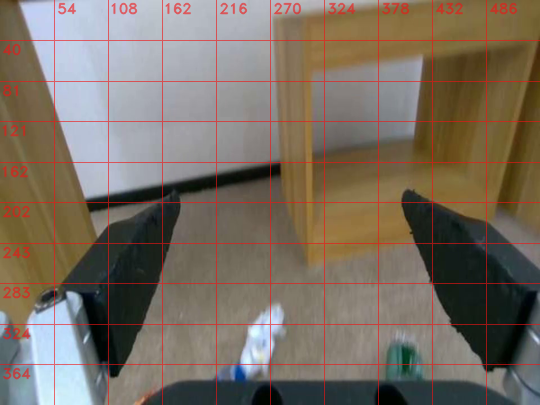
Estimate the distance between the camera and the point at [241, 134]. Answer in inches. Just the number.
42.2
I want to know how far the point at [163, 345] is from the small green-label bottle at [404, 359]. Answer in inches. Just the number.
19.2
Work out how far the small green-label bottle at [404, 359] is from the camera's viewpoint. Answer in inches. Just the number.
18.5
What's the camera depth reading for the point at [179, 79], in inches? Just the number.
38.3
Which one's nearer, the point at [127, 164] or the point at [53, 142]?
point at [53, 142]
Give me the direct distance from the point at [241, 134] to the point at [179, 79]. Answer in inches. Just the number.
10.5
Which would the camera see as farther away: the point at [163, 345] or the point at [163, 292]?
point at [163, 292]
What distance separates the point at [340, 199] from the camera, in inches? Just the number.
31.1
